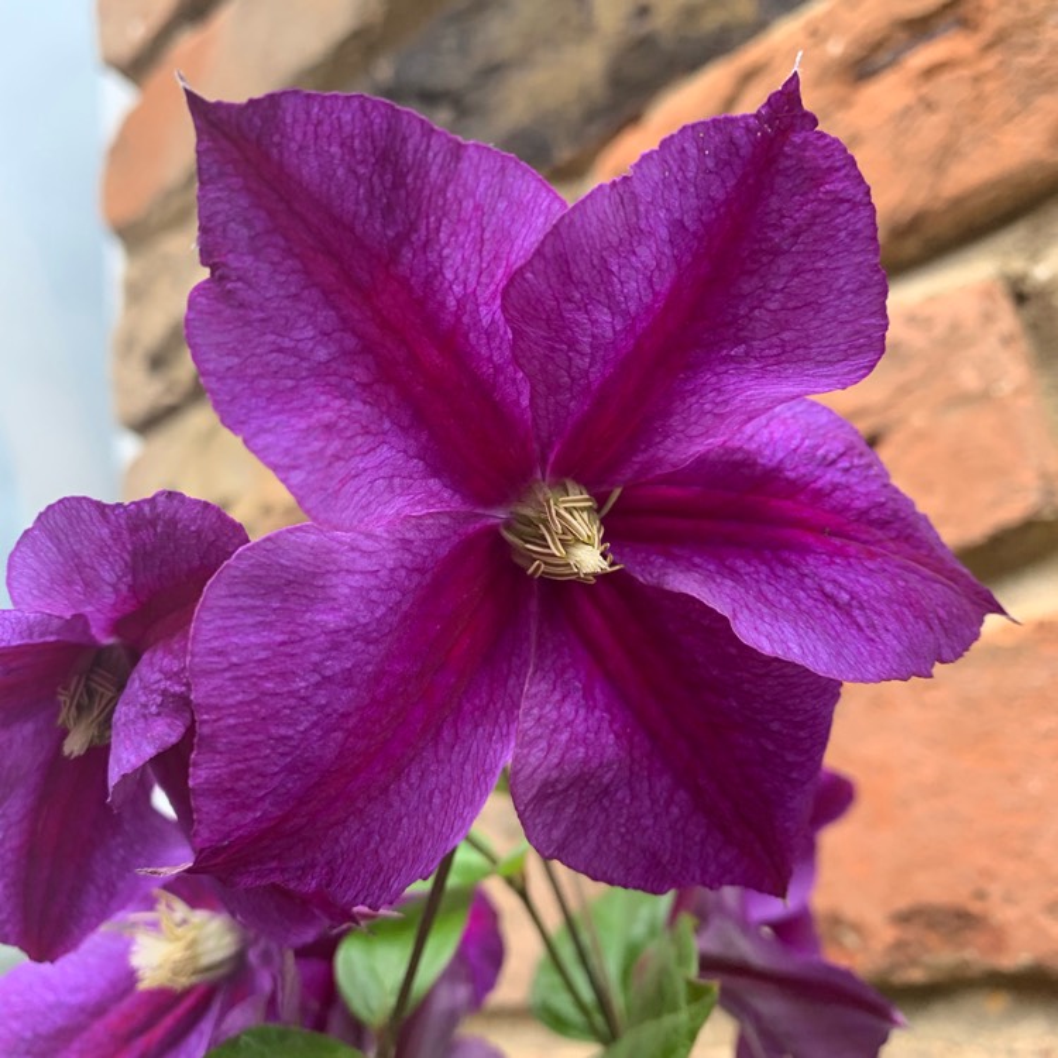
1. the depth at the green leaf @ (617, 957)?
A: 233 mm B: 495 mm C: 340 mm
C: 340 mm
2. How far back from the lens is the green stem @ (548, 945)?
A: 315 mm B: 160 mm
A: 315 mm
3. Tell me the distance between the camera and the clematis flower @ (519, 481).
A: 1262 mm B: 428 mm C: 735 mm D: 249 mm
D: 249 mm
4. Say how far the green stem @ (548, 945) is from the green leaf @ (617, 957).
A: 144 mm B: 66 mm C: 14 mm D: 30 mm
D: 30 mm
